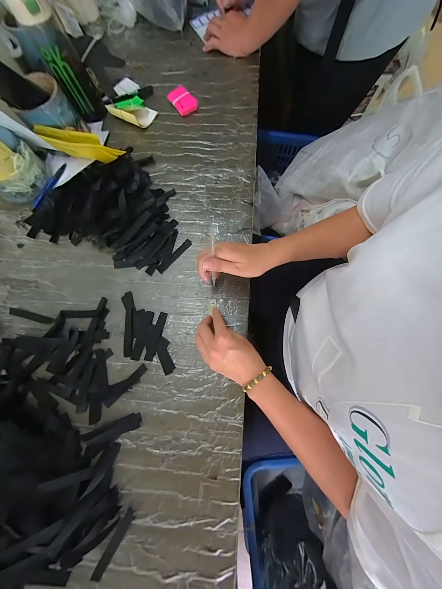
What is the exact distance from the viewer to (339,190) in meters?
0.609

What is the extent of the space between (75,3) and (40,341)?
0.842m

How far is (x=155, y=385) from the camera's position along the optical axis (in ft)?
1.219

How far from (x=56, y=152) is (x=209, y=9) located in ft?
1.999

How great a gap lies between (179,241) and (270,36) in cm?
56.7

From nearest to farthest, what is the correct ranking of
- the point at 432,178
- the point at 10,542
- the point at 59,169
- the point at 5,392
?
the point at 432,178, the point at 10,542, the point at 5,392, the point at 59,169

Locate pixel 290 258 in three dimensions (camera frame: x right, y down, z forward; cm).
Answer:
(11.8, -6.1, 35.2)

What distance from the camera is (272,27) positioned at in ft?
1.606

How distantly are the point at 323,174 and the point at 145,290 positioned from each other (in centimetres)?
59.4

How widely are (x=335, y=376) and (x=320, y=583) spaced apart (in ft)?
1.839

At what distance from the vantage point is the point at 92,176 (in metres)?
0.447

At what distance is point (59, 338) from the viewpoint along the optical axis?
1.294 feet

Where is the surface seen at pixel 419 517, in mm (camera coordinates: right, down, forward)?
(133, 149, 140)

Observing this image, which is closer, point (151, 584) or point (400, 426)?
point (400, 426)

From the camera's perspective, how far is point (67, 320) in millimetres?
406

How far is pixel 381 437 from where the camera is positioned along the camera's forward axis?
16.1 cm

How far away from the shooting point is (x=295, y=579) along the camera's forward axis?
16.92 inches

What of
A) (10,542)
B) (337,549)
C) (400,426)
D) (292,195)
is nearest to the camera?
(400,426)

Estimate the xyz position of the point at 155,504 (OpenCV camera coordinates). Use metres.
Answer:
(-0.102, 0.328, 0.326)

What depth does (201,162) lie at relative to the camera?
0.483 m

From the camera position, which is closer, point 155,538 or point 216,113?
point 155,538

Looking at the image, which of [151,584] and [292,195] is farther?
[292,195]

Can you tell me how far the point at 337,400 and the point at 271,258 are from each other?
0.694ft
